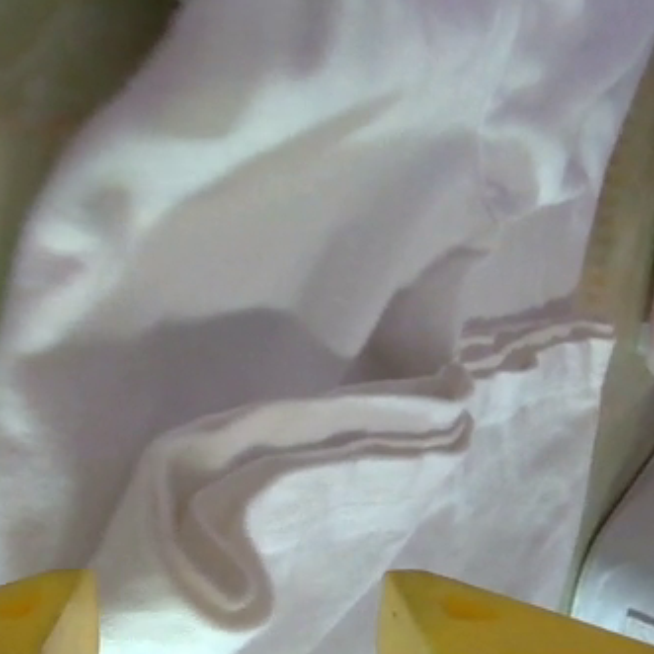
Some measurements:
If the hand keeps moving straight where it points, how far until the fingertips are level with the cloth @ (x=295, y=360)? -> I'd say 6.8 cm.
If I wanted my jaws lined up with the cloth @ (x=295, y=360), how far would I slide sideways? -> 1.2 cm right, more or less.
